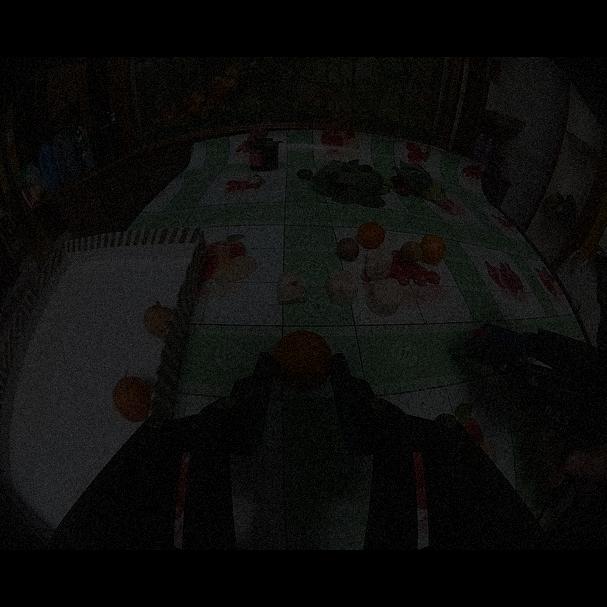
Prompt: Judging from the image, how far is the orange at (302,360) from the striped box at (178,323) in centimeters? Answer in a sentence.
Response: It's about 9.8 cm.

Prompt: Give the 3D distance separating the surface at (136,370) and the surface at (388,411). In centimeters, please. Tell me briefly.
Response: 17.3 cm

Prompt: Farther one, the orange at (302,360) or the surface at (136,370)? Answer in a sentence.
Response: The surface at (136,370) is more distant.

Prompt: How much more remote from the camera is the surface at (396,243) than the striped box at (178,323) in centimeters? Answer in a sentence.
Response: That's about 10.9 cm.

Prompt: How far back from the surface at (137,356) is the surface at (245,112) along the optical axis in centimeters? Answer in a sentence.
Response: The gap is 70.7 cm.

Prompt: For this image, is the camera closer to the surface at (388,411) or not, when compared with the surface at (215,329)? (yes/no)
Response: yes

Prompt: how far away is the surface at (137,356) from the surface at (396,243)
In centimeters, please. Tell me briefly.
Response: ~29.3 cm

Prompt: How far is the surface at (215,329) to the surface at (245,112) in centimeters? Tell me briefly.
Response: approx 121.5 cm

